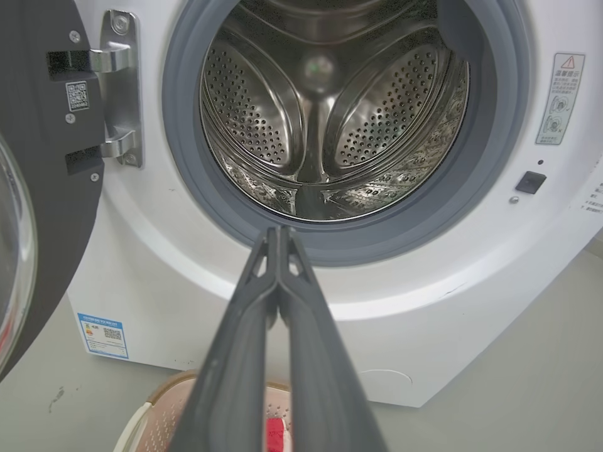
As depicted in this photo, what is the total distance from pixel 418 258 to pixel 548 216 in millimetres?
142

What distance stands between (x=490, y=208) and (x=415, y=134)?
382 millimetres

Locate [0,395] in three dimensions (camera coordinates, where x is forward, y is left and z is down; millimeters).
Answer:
(462, 490, 278)

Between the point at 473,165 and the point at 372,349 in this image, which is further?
the point at 372,349

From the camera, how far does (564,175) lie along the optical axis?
0.321 metres

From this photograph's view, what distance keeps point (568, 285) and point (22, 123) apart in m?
1.444

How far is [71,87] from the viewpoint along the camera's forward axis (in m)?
0.215

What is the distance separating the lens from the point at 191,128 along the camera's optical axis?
0.999 feet

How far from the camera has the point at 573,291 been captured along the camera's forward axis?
3.491 feet

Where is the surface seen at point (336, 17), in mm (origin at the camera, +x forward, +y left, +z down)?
(561, -65, -387)

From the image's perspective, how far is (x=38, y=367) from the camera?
1.665ft

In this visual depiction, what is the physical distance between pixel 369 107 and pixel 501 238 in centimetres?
41.5

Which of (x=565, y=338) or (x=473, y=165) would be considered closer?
(x=473, y=165)

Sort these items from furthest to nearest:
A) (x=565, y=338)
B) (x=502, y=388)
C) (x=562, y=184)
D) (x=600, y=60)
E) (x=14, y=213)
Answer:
(x=565, y=338), (x=502, y=388), (x=562, y=184), (x=600, y=60), (x=14, y=213)

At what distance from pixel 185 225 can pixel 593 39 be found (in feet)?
1.425

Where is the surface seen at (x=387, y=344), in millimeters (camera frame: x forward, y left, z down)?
(472, -128, 178)

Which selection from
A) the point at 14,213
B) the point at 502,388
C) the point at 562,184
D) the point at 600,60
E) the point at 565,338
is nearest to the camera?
the point at 14,213

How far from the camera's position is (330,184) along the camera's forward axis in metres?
0.766

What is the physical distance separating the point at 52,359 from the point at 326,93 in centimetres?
73.2

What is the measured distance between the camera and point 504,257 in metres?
0.374

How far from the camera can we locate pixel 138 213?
0.360m

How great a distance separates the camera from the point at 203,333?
0.465 meters

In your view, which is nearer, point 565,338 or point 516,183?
point 516,183
